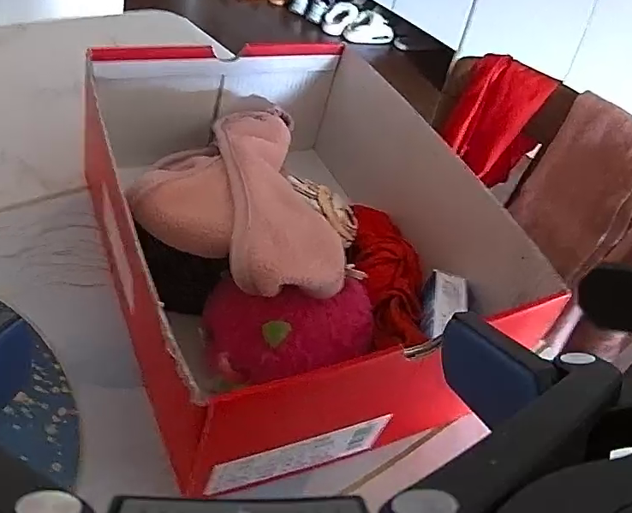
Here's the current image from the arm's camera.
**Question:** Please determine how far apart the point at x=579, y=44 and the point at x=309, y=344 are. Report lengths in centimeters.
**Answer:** around 185.8 centimeters

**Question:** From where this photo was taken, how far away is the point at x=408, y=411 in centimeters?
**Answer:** around 34.0 centimeters

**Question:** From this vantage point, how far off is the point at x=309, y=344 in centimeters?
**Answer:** around 32.6 centimeters

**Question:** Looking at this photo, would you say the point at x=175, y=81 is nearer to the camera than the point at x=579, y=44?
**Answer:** yes

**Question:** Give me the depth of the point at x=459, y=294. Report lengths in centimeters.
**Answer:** around 39.3 centimeters

